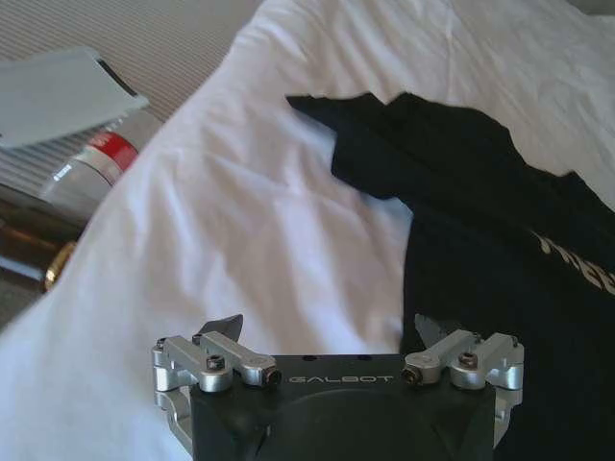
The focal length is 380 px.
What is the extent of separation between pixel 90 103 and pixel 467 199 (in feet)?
1.706

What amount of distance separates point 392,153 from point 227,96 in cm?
19.9

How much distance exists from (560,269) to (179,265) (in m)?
0.423

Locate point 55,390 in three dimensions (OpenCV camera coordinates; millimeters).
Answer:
(-157, 96, 232)

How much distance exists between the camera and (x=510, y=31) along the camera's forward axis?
87.1cm

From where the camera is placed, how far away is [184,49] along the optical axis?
2.222ft

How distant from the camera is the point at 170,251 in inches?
11.68

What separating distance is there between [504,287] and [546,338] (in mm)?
62

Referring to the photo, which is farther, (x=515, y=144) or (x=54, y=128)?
(x=515, y=144)

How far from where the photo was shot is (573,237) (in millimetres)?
511

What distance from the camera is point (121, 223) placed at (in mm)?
302

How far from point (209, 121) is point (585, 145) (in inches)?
27.36

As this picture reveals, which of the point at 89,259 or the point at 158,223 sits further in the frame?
the point at 158,223

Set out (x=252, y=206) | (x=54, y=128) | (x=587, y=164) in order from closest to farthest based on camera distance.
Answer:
(x=252, y=206) < (x=54, y=128) < (x=587, y=164)

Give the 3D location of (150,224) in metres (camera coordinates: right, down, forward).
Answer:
(-0.129, -0.009, 0.306)

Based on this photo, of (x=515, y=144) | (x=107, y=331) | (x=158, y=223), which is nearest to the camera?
(x=107, y=331)

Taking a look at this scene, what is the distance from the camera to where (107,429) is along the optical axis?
23.2 cm

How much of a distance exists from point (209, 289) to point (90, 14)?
611mm

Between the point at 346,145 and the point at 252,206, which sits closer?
the point at 252,206

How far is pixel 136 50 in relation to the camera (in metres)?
0.629

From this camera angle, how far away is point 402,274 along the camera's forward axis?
36.7 cm

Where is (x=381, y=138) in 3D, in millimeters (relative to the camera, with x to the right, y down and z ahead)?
(87, -117, 457)

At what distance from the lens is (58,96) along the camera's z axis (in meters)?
0.519
